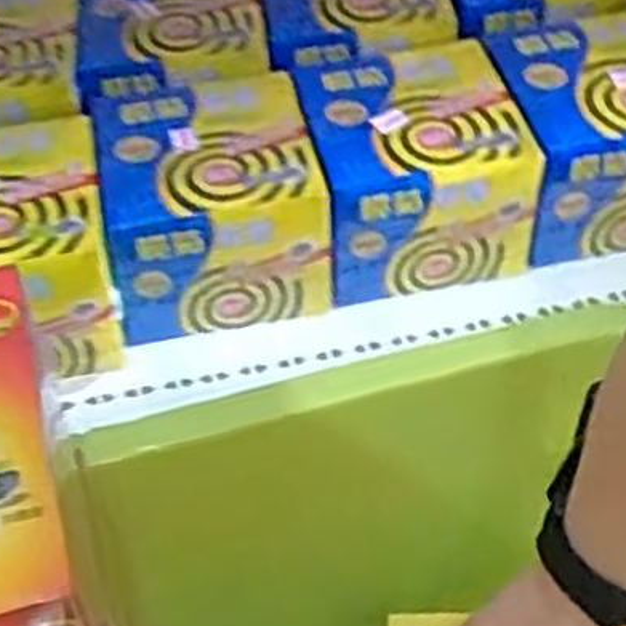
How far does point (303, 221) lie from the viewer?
0.65 m

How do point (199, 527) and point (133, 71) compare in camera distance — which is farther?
point (133, 71)

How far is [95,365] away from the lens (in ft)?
2.23

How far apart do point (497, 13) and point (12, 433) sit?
56.2 centimetres

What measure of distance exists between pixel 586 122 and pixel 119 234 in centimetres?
30.0

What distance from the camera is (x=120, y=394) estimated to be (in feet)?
2.19

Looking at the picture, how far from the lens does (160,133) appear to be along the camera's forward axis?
679mm

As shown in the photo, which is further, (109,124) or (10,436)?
(109,124)

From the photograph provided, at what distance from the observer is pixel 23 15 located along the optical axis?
0.77 metres

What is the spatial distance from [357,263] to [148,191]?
150 mm

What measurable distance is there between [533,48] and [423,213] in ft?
0.53

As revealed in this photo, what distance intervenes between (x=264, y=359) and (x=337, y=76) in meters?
0.20

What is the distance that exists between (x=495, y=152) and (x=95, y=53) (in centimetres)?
29.0

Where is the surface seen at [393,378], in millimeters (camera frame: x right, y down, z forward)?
(37, 30, 499)

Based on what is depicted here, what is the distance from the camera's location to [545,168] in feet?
2.18

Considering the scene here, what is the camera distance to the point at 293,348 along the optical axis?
69.3 cm

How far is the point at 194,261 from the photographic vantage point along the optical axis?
65.2 centimetres

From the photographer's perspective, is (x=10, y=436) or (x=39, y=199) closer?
(x=10, y=436)

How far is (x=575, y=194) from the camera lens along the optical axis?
0.69 metres

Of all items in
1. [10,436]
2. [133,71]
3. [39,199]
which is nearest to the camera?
[10,436]

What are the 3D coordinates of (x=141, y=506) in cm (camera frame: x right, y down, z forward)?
(-8.0, 9.1, 50.3)

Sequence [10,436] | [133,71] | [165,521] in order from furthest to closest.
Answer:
[133,71]
[165,521]
[10,436]

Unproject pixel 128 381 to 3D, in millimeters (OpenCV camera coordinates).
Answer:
(-116, 43, 674)
